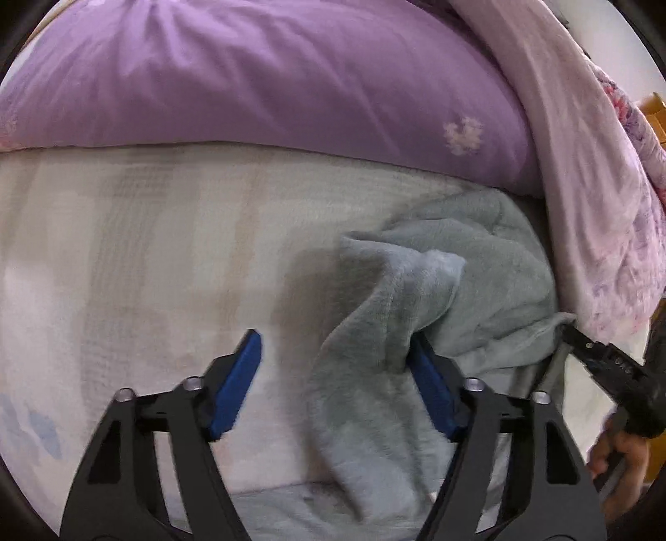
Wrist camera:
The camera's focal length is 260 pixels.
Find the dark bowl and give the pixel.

This image doesn't seem to have a dark bowl in it.

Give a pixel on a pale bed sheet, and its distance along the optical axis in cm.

(x=146, y=250), 15 cm

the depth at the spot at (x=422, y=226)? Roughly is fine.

16 cm

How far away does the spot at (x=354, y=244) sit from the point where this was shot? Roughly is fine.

14 cm

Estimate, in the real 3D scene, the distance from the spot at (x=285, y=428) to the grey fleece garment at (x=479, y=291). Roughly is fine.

16 cm

